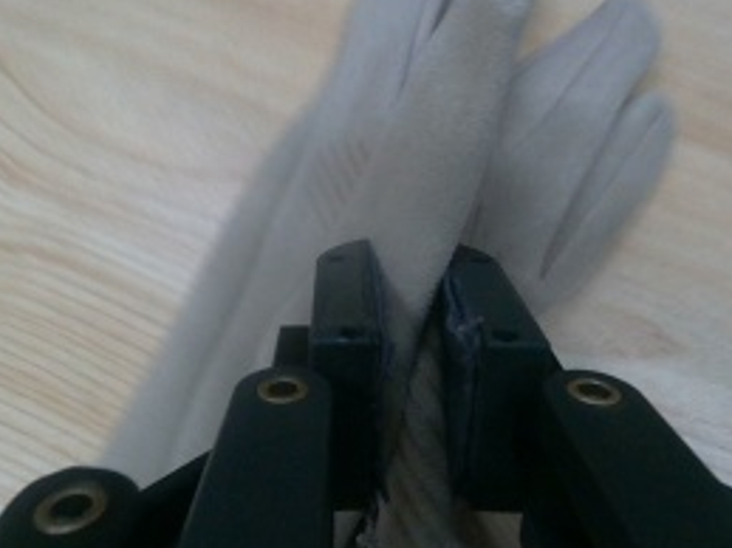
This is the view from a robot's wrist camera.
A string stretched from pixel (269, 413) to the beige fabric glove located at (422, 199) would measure 5.4 centimetres.
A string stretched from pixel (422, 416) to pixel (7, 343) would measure 8.8 centimetres.
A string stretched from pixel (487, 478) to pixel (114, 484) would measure 4.5 centimetres.
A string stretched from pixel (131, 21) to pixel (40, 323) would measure 8.8 centimetres.
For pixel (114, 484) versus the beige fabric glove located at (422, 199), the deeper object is the beige fabric glove located at (422, 199).
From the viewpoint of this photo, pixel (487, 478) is 7.9 centimetres away.
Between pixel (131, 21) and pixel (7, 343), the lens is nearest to pixel (7, 343).
